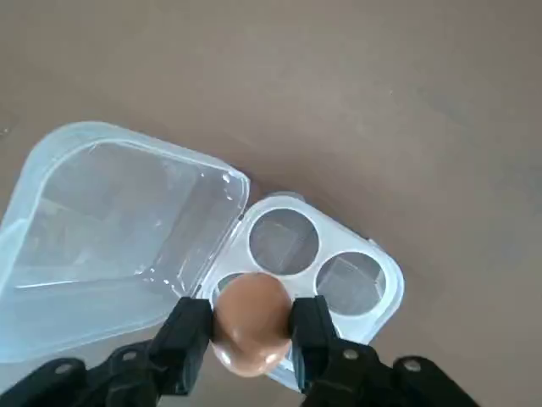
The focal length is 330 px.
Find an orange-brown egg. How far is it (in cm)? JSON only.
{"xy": [251, 322], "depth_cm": 12.8}
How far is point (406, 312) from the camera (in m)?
0.225
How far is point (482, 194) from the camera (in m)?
0.206
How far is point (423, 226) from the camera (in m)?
0.213
